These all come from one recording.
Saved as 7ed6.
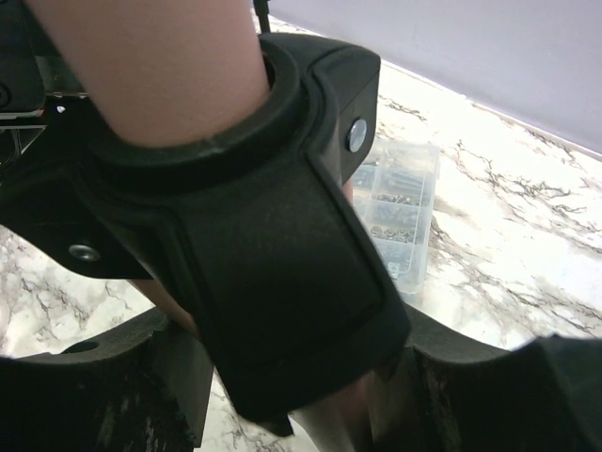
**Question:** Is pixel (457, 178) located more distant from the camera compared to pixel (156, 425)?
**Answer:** yes

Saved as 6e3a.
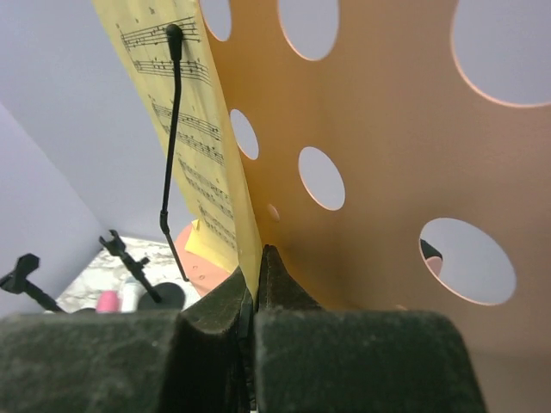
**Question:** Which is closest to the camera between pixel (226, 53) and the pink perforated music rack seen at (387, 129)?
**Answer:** the pink perforated music rack seen at (387, 129)

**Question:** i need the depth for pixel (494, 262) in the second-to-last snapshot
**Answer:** 0.388 metres

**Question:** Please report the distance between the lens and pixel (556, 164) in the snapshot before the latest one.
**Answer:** 0.461 metres

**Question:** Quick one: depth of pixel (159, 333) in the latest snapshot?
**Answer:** 0.033 metres

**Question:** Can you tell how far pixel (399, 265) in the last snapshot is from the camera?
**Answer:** 0.091 metres

